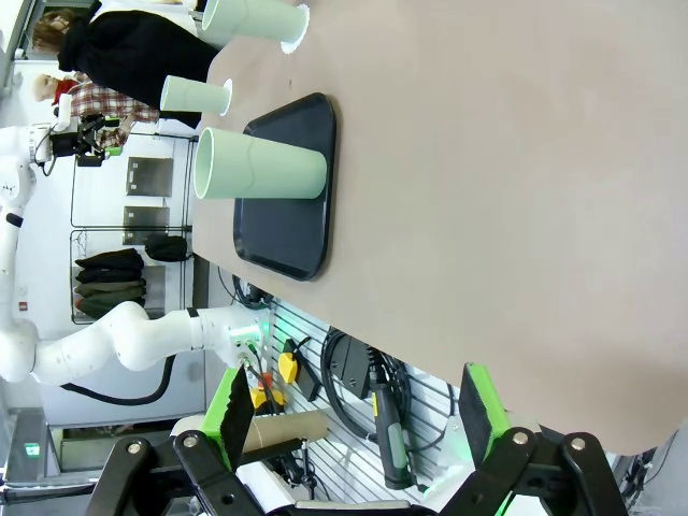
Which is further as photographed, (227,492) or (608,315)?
(608,315)

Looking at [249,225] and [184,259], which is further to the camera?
[184,259]

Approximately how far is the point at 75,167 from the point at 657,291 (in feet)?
14.483

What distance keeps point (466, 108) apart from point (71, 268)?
436.2cm

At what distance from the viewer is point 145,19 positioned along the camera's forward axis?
56.36 inches

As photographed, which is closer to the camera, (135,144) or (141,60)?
(141,60)

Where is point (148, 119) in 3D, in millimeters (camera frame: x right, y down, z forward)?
(-1169, -879, 1990)

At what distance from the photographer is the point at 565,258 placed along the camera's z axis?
0.255 meters

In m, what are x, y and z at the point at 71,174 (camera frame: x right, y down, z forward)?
(-2.844, -0.968, 3.246)

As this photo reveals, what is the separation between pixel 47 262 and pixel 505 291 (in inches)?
174.75

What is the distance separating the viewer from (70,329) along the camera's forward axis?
3.547 meters

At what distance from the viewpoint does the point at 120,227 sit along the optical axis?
368.7 cm

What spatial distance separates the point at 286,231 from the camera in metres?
0.600

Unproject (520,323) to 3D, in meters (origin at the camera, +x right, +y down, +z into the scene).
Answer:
(0.139, 0.044, 0.288)

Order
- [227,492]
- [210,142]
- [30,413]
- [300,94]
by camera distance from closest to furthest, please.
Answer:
[227,492]
[210,142]
[300,94]
[30,413]

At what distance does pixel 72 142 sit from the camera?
25.93 inches

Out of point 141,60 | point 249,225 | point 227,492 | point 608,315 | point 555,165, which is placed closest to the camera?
point 227,492

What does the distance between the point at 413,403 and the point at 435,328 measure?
0.918 feet

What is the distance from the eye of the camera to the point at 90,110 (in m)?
1.754

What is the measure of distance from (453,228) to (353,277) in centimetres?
15.7

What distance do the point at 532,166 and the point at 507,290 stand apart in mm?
102

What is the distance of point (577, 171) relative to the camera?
24.3 centimetres

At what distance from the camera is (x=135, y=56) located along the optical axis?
1460mm
